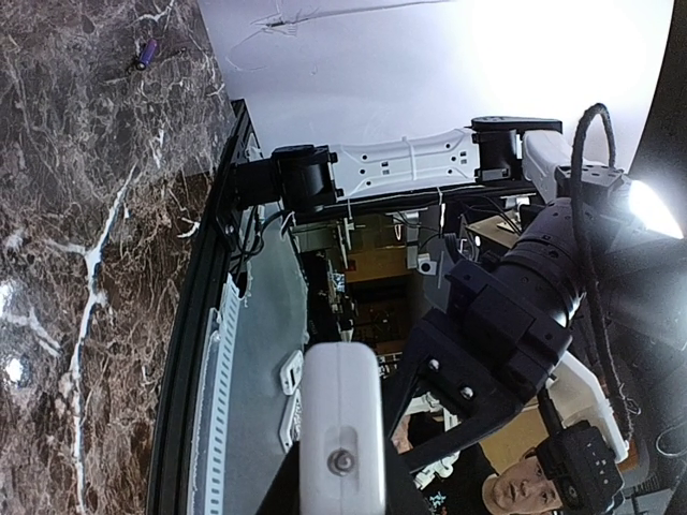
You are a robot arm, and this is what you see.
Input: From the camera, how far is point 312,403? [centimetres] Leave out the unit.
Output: 6.8
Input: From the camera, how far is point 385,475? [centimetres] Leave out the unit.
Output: 6.8
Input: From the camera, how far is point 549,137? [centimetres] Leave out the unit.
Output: 38.6
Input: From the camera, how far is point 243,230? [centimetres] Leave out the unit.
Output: 52.1
